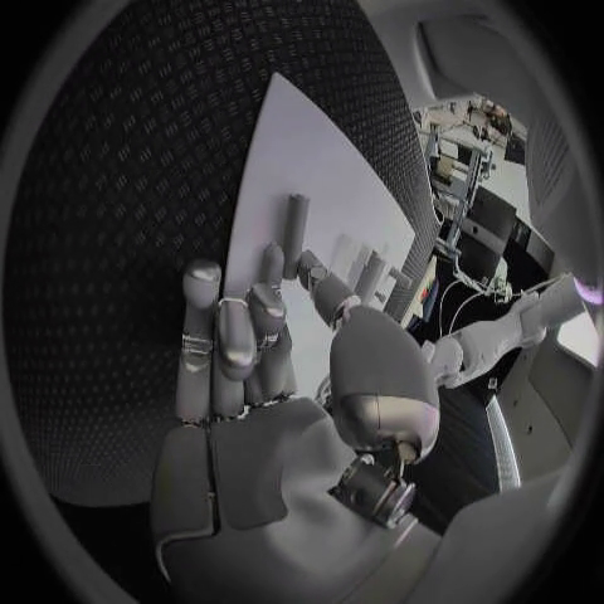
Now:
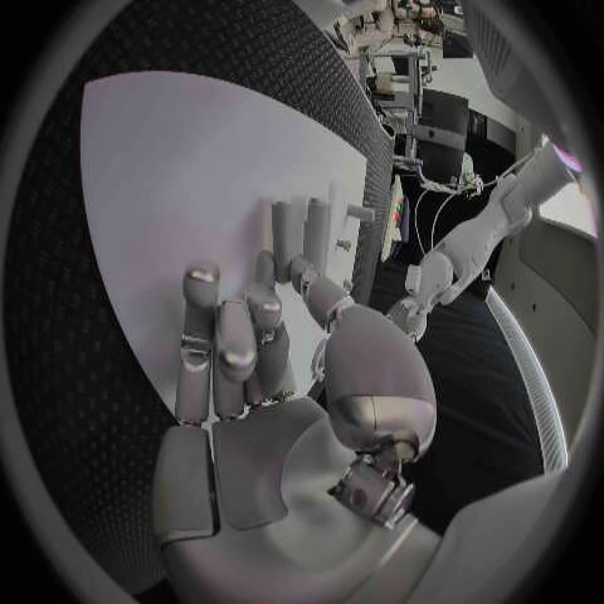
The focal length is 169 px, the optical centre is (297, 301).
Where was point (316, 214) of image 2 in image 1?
[373, 266]
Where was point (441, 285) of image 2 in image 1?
[449, 367]
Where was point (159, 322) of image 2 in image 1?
[250, 279]
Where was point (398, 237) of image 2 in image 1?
[420, 313]
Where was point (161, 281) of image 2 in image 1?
[267, 251]
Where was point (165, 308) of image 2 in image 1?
[259, 272]
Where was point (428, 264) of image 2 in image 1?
[442, 346]
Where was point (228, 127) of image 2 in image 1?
[341, 173]
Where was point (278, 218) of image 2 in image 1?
moved
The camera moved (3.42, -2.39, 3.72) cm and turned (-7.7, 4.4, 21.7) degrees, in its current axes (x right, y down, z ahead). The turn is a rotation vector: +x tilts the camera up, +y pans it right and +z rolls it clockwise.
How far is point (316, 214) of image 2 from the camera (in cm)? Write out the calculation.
Same point in image 1: (373, 266)
Lens distortion: too large to triangulate
Depth by eye ≈ 14.1 cm
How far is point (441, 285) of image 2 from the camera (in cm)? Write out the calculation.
Same point in image 1: (449, 367)
Lens distortion: too large to triangulate
Depth by eye ≈ 30.1 cm
